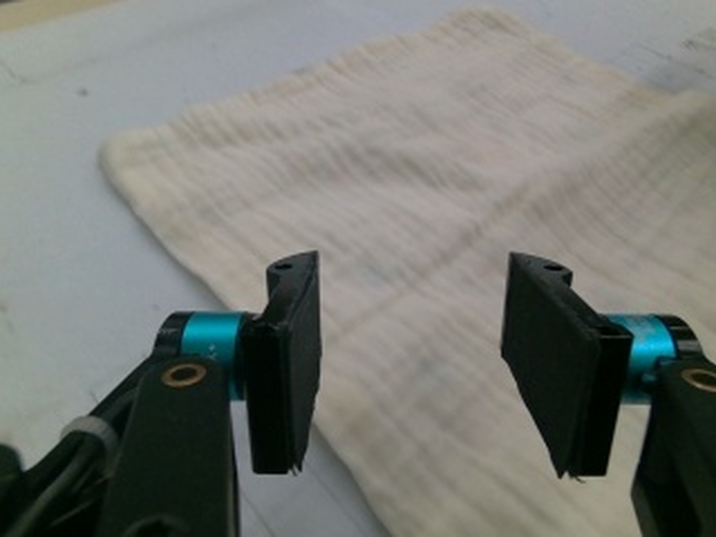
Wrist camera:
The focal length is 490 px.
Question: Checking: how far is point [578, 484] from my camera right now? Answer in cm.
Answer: 15.1

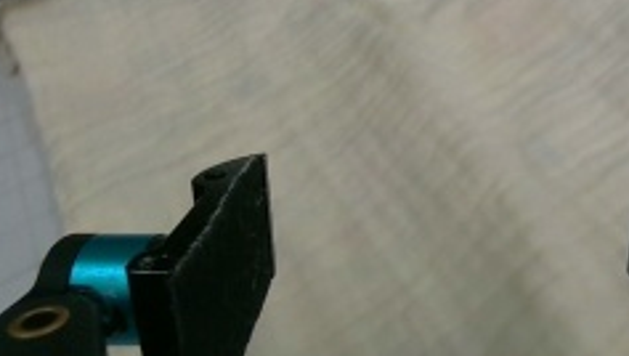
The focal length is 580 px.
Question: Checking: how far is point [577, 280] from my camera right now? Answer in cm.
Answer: 15.2

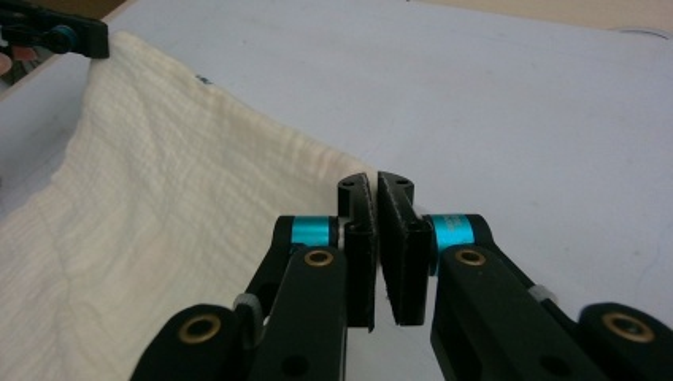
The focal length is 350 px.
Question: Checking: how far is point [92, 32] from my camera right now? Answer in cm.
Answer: 24.6

